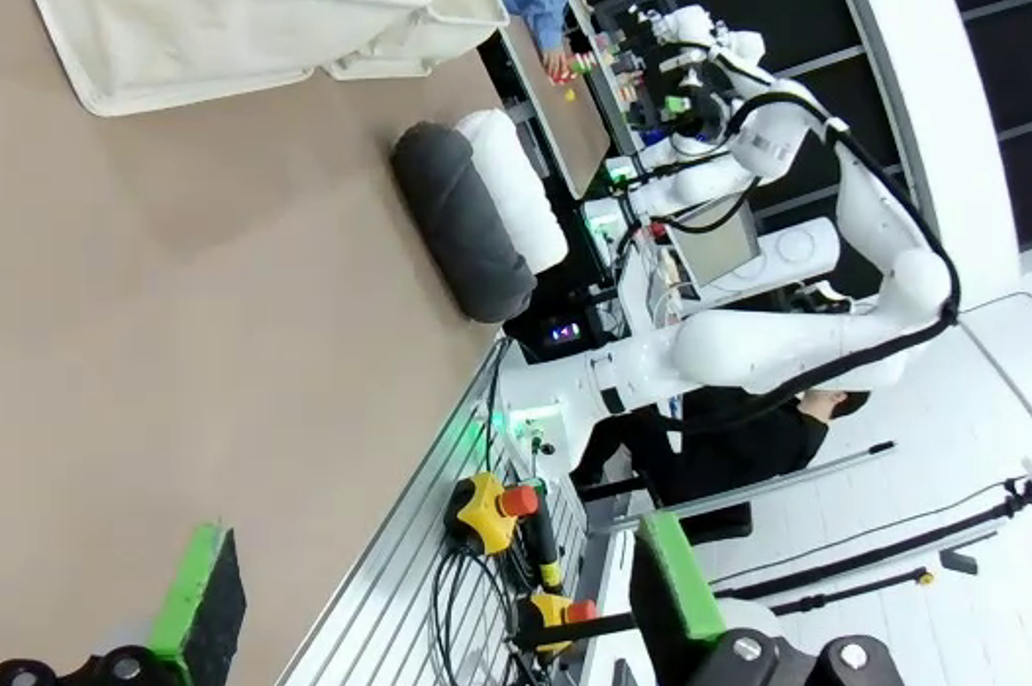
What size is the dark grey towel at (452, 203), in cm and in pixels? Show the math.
Real span ~ 20.9 cm
Endpoints: (416, 128), (508, 319)
Apparent span = sqrt((508 - 416)**2 + (319 - 128)**2) = 212 px
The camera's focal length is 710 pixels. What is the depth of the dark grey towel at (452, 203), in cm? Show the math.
Depth = focal length * real span / apparent span = 710 * 20.9 / 212 = 70.0 cm
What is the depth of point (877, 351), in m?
0.850
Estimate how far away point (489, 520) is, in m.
0.851
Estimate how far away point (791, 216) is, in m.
4.194
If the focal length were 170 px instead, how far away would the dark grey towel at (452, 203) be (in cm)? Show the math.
Depth = focal length * real span / apparent span = 170 * 20.9 / 212 = 16.8 cm
